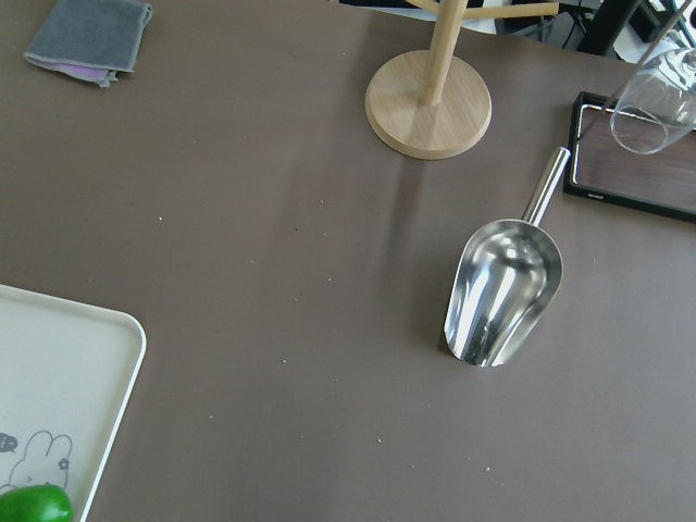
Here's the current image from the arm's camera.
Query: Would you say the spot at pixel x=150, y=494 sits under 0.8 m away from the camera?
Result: yes
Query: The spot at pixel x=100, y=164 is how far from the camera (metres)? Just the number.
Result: 0.574
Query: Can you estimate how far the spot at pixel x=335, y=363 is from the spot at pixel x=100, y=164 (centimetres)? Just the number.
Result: 35.2
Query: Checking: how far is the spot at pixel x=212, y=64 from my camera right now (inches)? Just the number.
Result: 24.6
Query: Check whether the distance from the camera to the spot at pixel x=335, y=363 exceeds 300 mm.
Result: yes
